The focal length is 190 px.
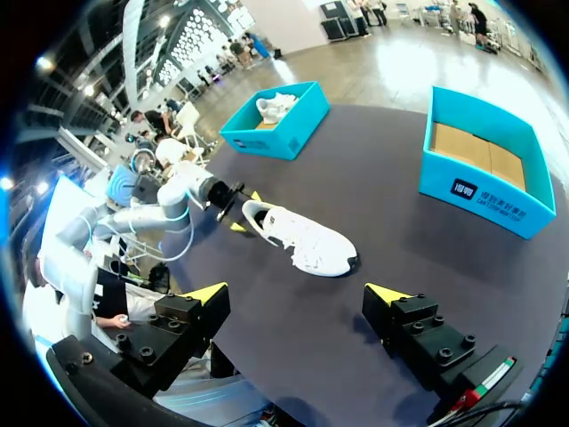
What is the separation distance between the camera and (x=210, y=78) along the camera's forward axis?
5352 mm

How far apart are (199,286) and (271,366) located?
1.244ft

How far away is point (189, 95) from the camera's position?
5410 millimetres

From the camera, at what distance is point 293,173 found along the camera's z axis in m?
0.59

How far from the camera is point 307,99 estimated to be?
552 mm

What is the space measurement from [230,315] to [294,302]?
213mm

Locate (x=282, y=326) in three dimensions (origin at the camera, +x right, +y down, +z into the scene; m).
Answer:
(-0.035, 0.260, 0.396)

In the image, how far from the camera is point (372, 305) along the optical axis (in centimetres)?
9.7

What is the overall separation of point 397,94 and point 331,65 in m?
1.82

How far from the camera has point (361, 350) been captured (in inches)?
11.75

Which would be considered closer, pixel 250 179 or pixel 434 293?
pixel 434 293

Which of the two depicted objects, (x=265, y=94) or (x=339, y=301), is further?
(x=265, y=94)

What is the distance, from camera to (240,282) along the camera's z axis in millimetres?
503

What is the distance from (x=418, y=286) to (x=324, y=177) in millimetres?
380

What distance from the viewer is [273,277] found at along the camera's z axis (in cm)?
46.5

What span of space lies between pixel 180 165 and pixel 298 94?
54.3 cm

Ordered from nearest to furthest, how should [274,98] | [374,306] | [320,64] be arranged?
[374,306] → [274,98] → [320,64]

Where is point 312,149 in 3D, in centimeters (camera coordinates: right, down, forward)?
(5.2, -23.6, 60.2)

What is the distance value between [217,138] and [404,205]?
3520 mm

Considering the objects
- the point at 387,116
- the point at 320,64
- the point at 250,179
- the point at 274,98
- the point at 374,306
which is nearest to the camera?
the point at 374,306

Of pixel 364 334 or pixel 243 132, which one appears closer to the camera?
pixel 364 334

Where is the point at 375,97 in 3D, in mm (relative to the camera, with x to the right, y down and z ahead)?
(939, -1448, 1750)

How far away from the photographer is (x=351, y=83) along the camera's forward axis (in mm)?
2064
